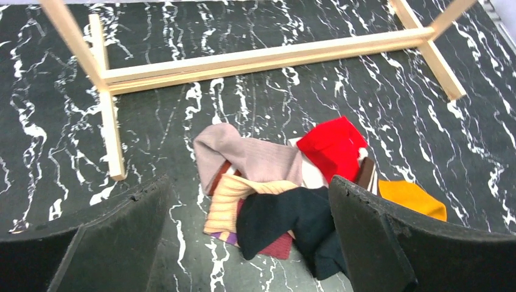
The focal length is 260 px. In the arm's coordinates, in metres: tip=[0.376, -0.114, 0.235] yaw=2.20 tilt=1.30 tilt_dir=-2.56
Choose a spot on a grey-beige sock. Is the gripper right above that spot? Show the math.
Grey-beige sock: at (243, 154)
Going straight down, the gripper lands at: (223, 226)
Offset right in the image ≈ 0.019 m
Offset up in the image ≈ 0.089 m
Image right, in the arm's axes = (cos(yaw), sin(yaw)) = (cos(2.20), sin(2.20)) = (-0.589, 0.808)
Image up, in the arm's axes = (-sin(yaw), cos(yaw)) = (-0.808, -0.589)
Move = offset right · image right + offset up · image up = 0.019 · (-0.589, 0.808) + 0.089 · (-0.808, -0.589) = (-0.083, -0.037) m
Target = tip + move = (0.376, -0.114) + (-0.083, -0.037) = (0.293, -0.151) m
Distance to move = √((-0.083)² + (-0.037)²) = 0.091 m
Lined up (within 0.02 m)? 0.091 ≥ 0.02, so no
